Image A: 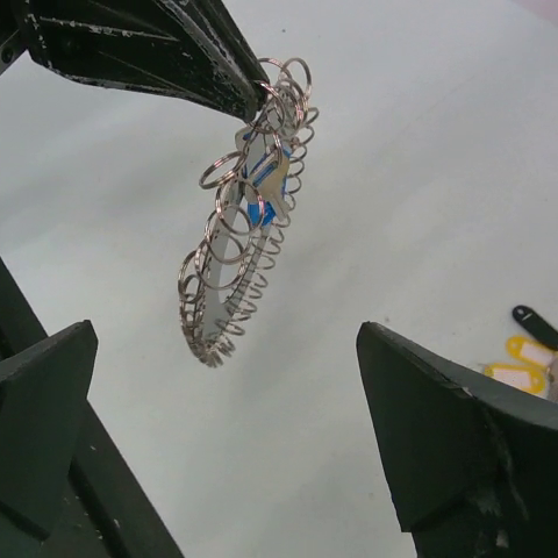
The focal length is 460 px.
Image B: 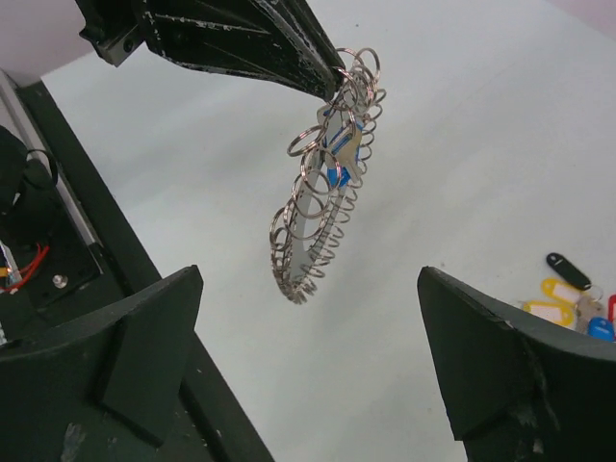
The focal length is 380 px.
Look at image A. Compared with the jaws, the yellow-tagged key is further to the right in the image.
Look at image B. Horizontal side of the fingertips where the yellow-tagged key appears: right
